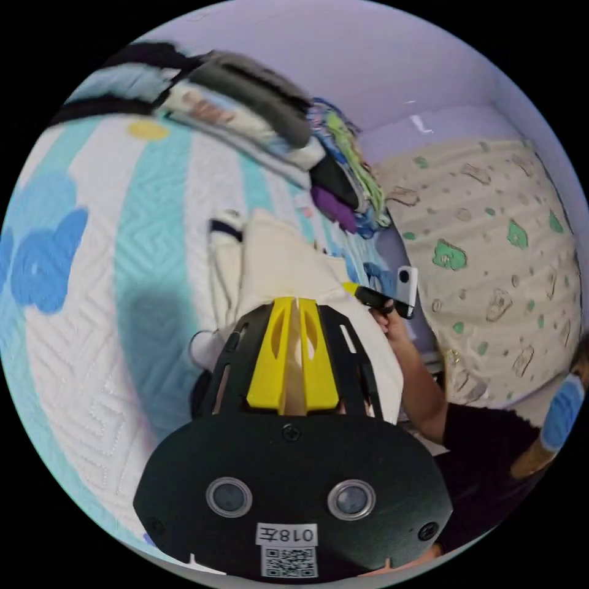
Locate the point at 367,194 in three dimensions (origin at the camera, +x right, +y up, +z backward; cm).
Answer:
(36.9, 55.2, -76.8)

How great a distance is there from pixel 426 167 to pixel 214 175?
1.592 metres

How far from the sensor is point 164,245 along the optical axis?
0.130 metres

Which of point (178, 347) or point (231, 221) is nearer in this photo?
point (178, 347)

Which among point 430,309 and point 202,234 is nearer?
point 202,234

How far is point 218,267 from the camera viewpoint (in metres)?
0.171

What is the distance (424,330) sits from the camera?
1.099 meters

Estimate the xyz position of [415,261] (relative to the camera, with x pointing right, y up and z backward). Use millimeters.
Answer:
(838, 271, -1044)

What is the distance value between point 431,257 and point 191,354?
1.381 meters

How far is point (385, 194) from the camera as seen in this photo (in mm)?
1123

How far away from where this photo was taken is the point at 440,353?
2.645ft

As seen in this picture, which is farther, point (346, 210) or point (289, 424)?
point (346, 210)

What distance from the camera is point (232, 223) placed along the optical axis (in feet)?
0.668

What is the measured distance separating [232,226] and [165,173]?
115mm

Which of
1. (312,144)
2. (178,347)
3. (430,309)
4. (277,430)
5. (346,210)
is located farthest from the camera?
(430,309)

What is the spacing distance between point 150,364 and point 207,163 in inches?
10.65

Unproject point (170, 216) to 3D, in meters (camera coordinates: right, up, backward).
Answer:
(-0.132, 0.087, -0.139)

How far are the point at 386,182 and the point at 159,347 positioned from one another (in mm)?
1636

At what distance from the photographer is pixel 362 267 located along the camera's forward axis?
33.77 inches

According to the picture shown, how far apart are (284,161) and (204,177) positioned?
0.247 m

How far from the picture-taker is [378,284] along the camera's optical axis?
2.826 feet

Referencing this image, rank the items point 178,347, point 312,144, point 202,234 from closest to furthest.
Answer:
point 178,347 → point 202,234 → point 312,144

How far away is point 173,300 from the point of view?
12.9 cm
